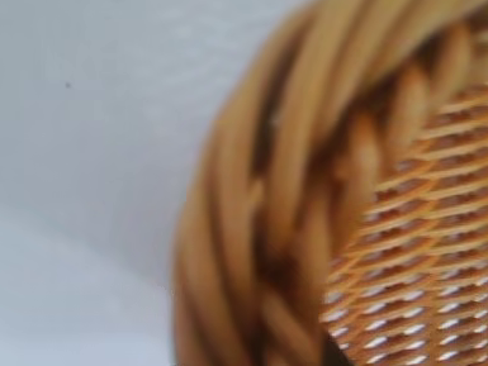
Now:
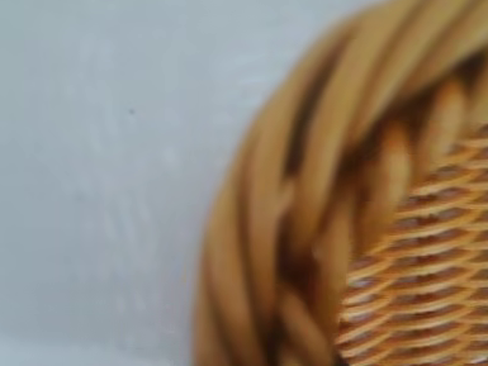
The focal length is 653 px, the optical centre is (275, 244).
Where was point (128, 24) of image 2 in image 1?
out of view
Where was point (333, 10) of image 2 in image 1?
out of view
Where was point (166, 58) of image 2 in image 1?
out of view
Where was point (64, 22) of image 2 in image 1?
out of view
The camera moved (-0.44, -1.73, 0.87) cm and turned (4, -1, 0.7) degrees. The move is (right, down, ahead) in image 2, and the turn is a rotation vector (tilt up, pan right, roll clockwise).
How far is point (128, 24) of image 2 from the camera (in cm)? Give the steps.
Same point in image 1: out of view, so can't triangulate
Estimated depth ≈ 16.8 cm
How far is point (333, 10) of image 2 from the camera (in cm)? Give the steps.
Same point in image 1: out of view, so can't triangulate
Estimated depth ≈ 18.2 cm
